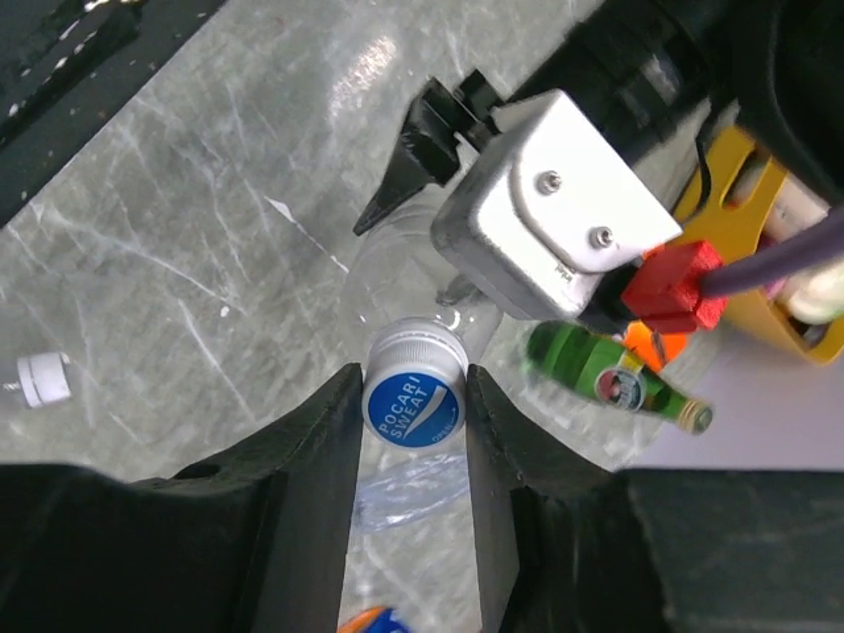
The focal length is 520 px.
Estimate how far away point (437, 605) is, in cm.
59.6
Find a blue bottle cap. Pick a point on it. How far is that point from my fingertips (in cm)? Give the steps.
Where the fingertips would meet: pixel (413, 378), depth: about 14.9 cm
Blue bottle cap: pixel (416, 402), depth: about 13.6 cm
Ahead = object depth - fingertip depth = 13.6 - 14.9 = -1.3 cm
Right of the fingertips: about 0.1 cm
Down from the fingertips: about 0.5 cm
Straight-line distance = sqrt(ahead^2 + right^2 + down^2) = sqrt((-1.3)^2 + 0.1^2 + 0.5^2) = 1.4 cm
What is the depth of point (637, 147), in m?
0.195
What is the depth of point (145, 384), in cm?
37.4
